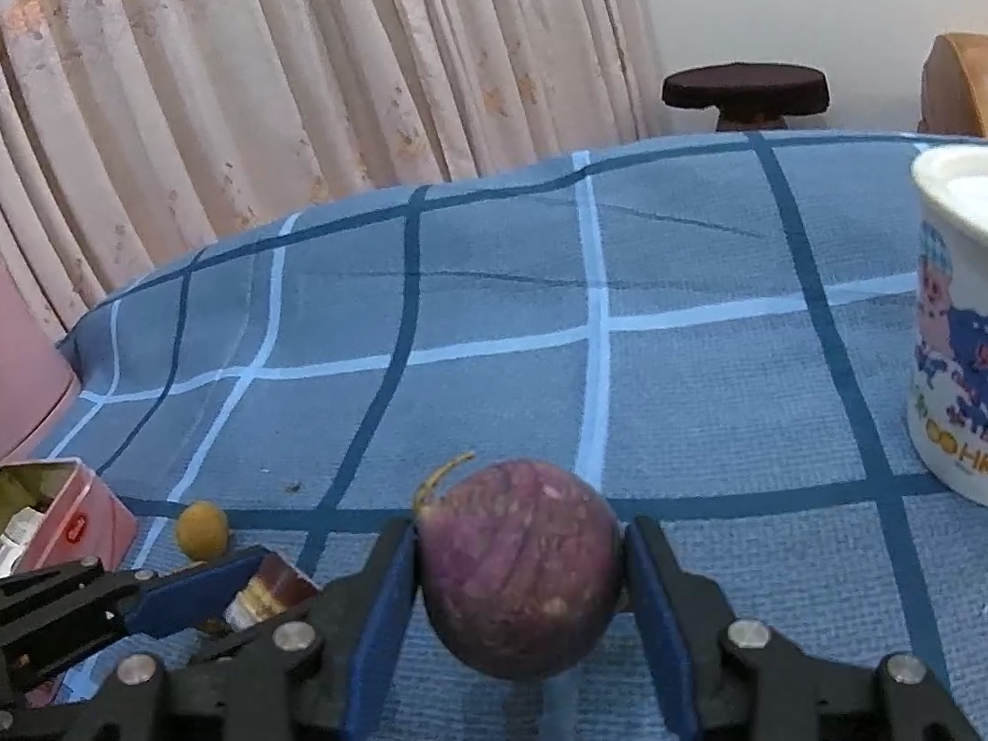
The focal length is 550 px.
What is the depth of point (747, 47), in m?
1.830
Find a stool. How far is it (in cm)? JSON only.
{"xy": [756, 96], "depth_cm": 151.6}
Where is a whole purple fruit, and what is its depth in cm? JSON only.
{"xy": [521, 578], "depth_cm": 9.8}
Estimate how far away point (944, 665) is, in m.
0.101
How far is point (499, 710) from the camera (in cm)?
13.2
